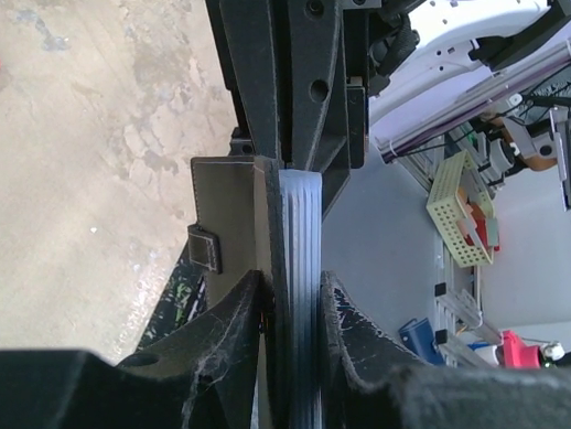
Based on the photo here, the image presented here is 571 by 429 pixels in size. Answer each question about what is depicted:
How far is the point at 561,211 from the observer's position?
9.409 feet

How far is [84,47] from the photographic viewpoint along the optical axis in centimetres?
53.5

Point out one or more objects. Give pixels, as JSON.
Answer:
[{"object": "card holder", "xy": [235, 211]}]

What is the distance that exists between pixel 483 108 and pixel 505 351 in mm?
573

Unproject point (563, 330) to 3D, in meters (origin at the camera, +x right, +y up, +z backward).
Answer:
(1.558, -0.649, -2.279)

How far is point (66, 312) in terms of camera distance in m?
0.416

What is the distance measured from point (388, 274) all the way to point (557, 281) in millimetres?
2338

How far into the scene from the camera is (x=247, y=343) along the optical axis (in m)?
0.098

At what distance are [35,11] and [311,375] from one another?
55.9 cm

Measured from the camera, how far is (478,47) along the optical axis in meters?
0.470

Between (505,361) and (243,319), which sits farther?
(505,361)

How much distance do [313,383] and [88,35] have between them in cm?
56.2

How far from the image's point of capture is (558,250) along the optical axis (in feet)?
8.846

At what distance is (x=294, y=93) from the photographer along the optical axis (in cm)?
18.5

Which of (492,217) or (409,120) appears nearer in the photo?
(409,120)

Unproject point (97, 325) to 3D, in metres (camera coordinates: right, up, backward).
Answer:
(-0.182, -0.108, -0.430)

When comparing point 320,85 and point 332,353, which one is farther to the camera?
point 320,85

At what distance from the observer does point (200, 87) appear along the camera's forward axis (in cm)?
65.0
